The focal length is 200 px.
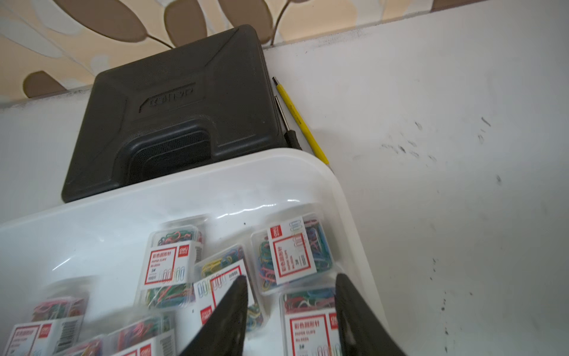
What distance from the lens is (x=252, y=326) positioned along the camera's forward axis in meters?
0.169

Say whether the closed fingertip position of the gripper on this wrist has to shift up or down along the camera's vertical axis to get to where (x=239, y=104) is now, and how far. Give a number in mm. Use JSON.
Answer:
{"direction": "up", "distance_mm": 119}

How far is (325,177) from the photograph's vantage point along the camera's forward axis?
156 mm

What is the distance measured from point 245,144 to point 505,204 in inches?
10.12

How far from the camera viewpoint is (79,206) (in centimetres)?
17.6

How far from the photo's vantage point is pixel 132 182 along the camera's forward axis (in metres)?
0.207

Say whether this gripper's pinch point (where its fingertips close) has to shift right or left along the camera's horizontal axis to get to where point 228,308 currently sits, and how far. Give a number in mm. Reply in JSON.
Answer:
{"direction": "left", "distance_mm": 23}

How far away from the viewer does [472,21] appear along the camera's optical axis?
30.1 cm

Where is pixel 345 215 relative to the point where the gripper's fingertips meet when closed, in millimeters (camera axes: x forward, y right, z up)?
(47, 40, 24)

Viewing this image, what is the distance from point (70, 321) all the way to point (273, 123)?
26.7 centimetres

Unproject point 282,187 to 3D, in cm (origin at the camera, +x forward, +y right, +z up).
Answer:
(20.1, -0.6, -1.3)

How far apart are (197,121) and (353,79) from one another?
21.8cm

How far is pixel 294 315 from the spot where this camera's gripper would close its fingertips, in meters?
0.081

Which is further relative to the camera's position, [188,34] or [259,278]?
[188,34]

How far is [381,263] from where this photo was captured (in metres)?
0.188

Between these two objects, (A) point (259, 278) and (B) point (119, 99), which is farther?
(B) point (119, 99)

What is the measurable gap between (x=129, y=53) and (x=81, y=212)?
28.8 centimetres

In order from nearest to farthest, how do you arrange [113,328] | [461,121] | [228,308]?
[228,308], [113,328], [461,121]

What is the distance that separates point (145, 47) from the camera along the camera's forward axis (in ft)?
1.098

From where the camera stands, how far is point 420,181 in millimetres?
214

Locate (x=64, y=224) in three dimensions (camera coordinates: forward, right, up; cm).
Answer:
(18.3, -20.8, -4.3)

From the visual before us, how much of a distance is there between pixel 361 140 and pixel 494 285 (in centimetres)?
17.2

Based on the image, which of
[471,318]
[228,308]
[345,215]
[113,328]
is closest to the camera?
[228,308]

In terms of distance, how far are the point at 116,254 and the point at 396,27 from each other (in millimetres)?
484

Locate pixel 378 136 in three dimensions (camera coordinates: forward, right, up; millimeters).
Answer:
(243, 110, 43)

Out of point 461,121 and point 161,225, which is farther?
point 461,121

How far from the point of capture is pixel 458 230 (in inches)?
7.46
